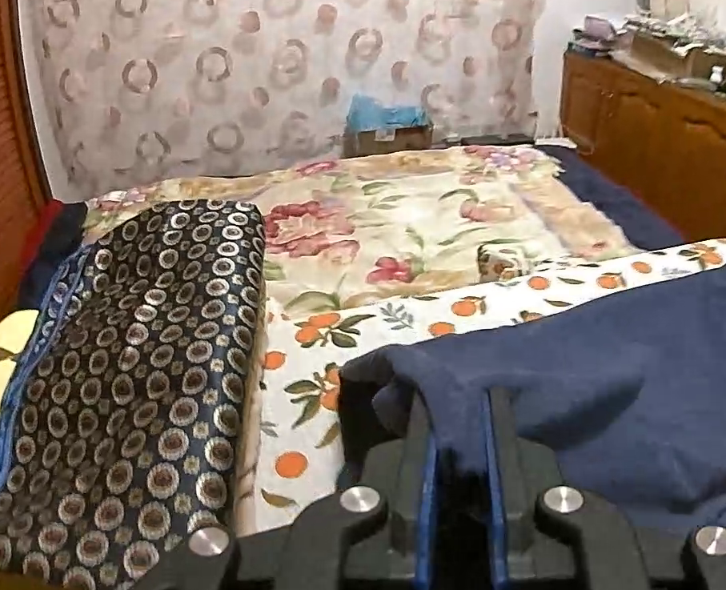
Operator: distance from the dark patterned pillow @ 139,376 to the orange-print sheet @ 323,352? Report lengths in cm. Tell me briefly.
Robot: About 15.9 centimetres, straight-line.
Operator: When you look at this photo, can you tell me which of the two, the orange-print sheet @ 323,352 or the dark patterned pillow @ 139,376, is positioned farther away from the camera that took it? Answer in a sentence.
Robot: That would be the orange-print sheet.
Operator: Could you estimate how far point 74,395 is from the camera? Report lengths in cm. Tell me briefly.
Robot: Somewhere near 24.7 centimetres.
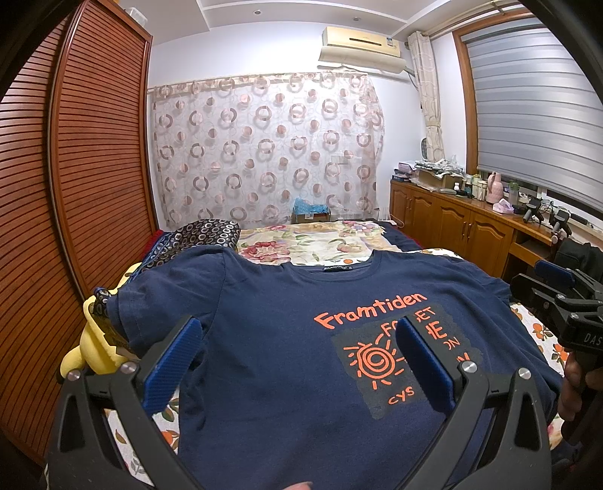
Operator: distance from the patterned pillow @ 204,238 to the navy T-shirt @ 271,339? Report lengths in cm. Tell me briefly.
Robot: About 24.2 centimetres, straight-line.
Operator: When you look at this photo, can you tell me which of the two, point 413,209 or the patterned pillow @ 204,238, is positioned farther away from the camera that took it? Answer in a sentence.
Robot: That would be point 413,209.
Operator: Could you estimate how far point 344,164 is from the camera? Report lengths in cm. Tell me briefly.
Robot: Somewhere near 212.0 centimetres.
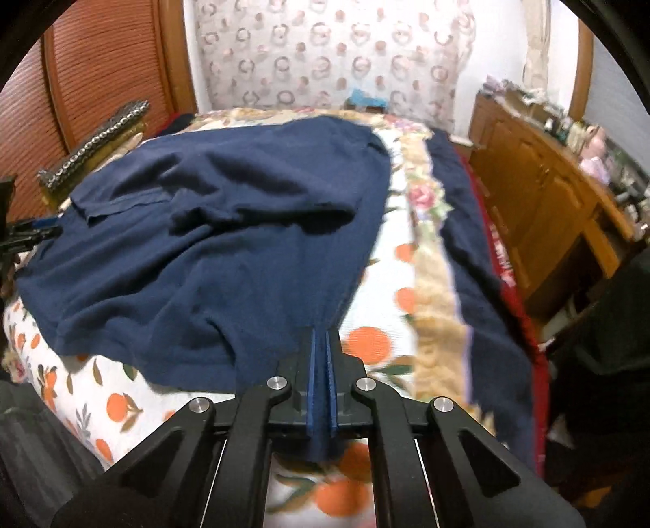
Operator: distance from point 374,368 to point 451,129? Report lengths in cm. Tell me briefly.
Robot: About 222.7 centimetres, straight-line.
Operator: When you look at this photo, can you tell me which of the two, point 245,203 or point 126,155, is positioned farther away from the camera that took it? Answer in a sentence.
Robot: That would be point 126,155.
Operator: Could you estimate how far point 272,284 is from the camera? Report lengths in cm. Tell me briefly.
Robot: Somewhere near 15.8 centimetres.
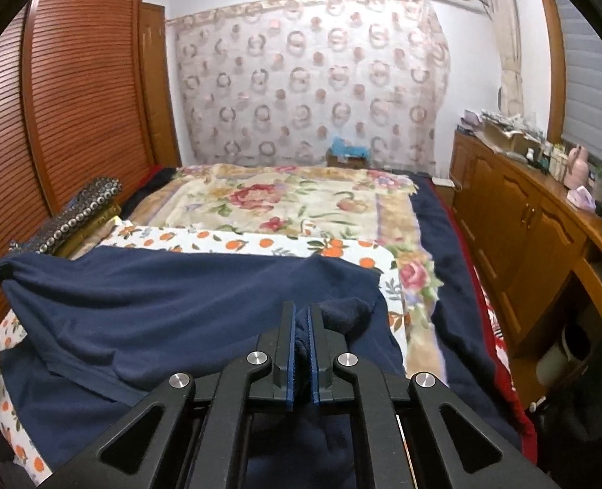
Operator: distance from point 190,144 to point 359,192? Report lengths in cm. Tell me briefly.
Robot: About 180.7 centimetres, straight-line.
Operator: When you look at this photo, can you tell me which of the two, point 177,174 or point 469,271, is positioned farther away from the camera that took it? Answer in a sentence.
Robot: That would be point 177,174.
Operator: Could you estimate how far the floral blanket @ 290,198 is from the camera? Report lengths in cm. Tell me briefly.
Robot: Somewhere near 111.3 centimetres.
